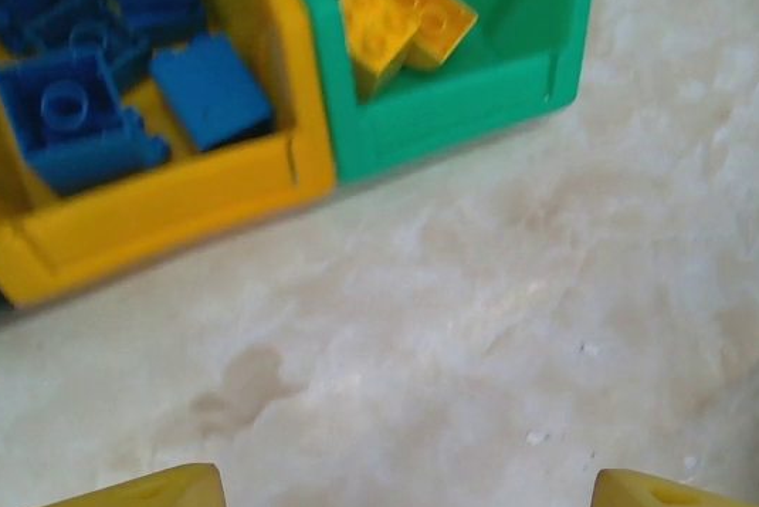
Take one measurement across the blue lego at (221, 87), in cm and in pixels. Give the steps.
Physical span ≈ 3.2 cm
Edge pixels: (177, 116), (247, 70)
Span in pixels = √((247 - 177)² + (116 - 70)²) = 84 px
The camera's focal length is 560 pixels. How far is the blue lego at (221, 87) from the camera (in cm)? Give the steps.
Distance = focal length × physical span / span in pixels = 560 × 3.2 / 84 = 21.3 cm
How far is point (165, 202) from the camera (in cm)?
19.3
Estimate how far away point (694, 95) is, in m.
0.314
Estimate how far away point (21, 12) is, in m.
0.205
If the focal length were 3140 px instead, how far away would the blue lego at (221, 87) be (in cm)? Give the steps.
Distance = focal length × physical span / span in pixels = 3140 × 3.2 / 84 = 119.6 cm
